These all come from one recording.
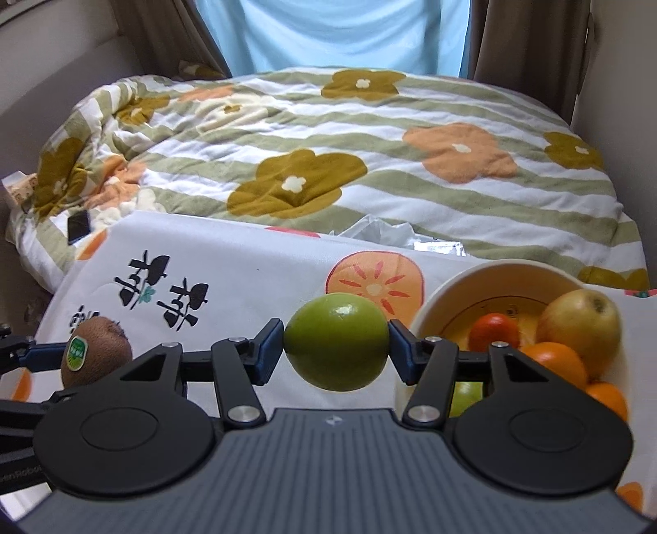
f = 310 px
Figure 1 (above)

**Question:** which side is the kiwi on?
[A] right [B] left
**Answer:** B

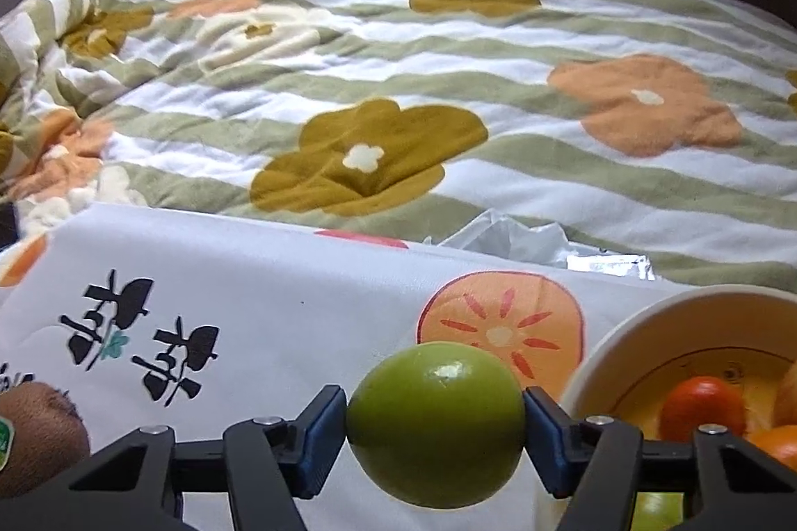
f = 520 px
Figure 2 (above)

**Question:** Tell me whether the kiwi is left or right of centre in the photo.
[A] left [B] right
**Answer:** A

